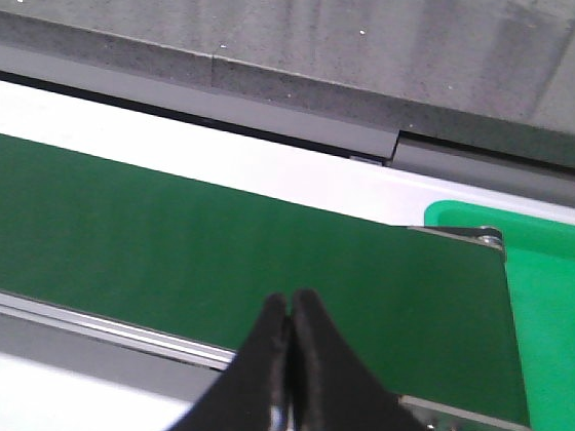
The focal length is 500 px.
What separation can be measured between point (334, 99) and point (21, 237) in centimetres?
33.3

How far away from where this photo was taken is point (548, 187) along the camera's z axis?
1.879 feet

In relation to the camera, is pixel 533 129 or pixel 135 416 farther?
pixel 533 129

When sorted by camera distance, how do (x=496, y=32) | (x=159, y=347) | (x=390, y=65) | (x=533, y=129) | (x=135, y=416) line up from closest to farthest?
(x=159, y=347) → (x=135, y=416) → (x=533, y=129) → (x=390, y=65) → (x=496, y=32)

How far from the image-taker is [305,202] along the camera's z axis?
52.4 cm

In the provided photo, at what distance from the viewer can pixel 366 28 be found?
660 mm

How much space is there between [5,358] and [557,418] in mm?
392

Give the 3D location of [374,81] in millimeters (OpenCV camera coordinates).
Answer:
(95, -146, 547)

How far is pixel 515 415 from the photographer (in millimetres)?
298

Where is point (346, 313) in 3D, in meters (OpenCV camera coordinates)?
(0.039, 0.065, 0.339)

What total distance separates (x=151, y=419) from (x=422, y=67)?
0.468 meters

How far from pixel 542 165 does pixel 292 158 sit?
278 millimetres

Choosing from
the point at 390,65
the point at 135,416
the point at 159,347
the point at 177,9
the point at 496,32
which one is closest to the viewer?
the point at 159,347

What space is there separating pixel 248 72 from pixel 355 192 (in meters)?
0.174

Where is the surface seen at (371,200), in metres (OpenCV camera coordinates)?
(0.089, -0.016, 0.539)

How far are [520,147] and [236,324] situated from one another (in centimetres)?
37.4

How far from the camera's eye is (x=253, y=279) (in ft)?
1.152

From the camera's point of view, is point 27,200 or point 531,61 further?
point 531,61

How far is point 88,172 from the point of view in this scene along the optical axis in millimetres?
413

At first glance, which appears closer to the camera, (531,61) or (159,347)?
(159,347)

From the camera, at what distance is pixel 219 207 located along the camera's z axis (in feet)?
1.315

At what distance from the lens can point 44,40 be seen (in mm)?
572

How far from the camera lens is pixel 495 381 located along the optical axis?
1.030 feet
